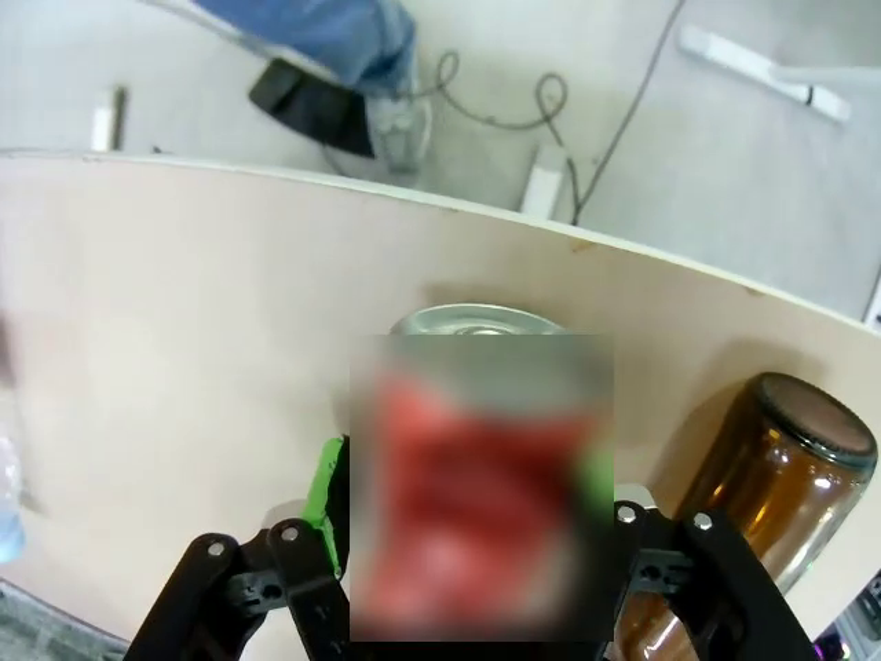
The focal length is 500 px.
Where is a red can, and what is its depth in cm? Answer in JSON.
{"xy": [475, 321], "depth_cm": 13.3}
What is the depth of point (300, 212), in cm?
13.2
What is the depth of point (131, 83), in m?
0.78
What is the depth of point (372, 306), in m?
0.14
